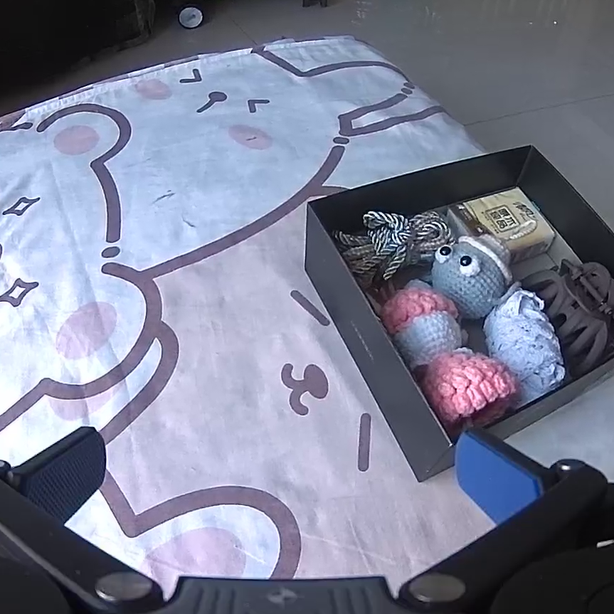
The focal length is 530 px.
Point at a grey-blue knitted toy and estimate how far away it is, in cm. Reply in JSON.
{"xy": [469, 269], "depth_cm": 31.6}
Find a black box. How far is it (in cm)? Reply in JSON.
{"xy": [430, 188], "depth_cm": 36.4}
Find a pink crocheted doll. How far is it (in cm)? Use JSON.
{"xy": [465, 385], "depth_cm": 25.9}
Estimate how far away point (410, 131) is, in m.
0.476
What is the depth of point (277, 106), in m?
0.502
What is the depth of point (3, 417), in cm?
32.1
